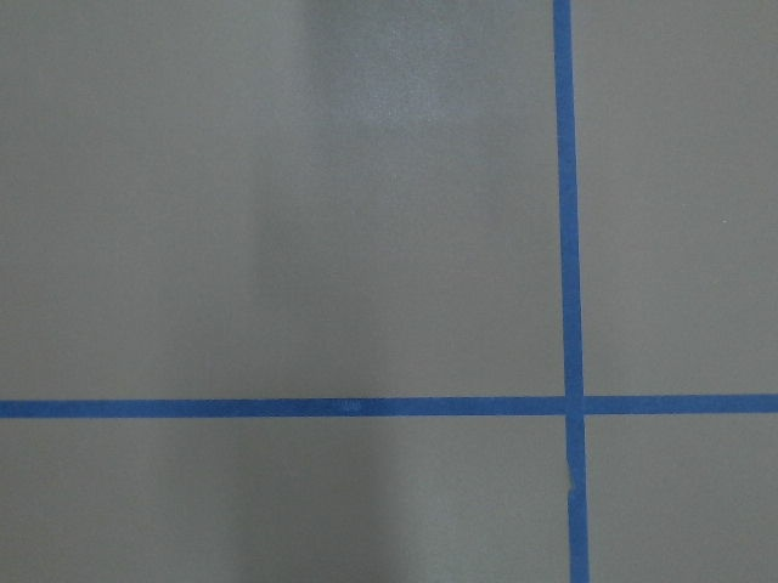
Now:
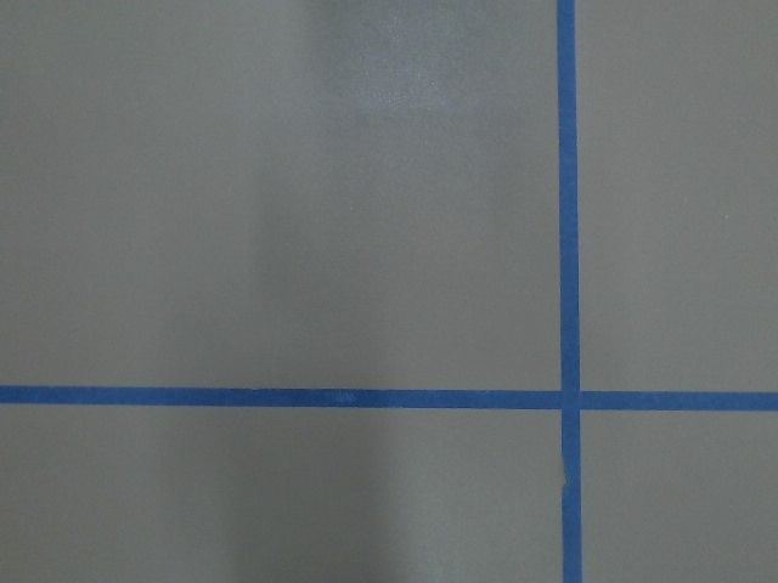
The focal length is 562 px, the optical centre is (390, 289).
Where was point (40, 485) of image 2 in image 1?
[51, 499]
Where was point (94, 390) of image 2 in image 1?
[102, 404]
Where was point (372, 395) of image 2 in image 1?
[378, 404]
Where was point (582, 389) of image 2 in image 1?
[586, 394]
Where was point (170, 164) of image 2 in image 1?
[175, 179]
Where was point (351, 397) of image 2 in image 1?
[358, 406]
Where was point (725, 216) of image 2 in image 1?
[723, 221]
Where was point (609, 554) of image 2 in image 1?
[616, 557]
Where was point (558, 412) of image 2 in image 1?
[563, 417]
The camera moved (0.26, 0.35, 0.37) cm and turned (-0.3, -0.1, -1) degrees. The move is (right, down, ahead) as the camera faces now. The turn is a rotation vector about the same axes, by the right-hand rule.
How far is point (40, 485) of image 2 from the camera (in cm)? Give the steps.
In image 1: (51, 499)
Lens distortion: small
Without the rotation = (51, 499) rotated by (0.3, 0.1, 1) degrees = (49, 490)
Parallax in x = 49 - 40 = 9 px, too small to triangulate
Depth by eye ≈ 30.9 cm
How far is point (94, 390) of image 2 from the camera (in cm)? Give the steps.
In image 1: (102, 404)
Lens distortion: small
Without the rotation = (102, 404) rotated by (0.3, 0.1, 1) degrees = (102, 396)
Parallax in x = 102 - 94 = 8 px, too small to triangulate
Depth by eye ≈ 31.1 cm
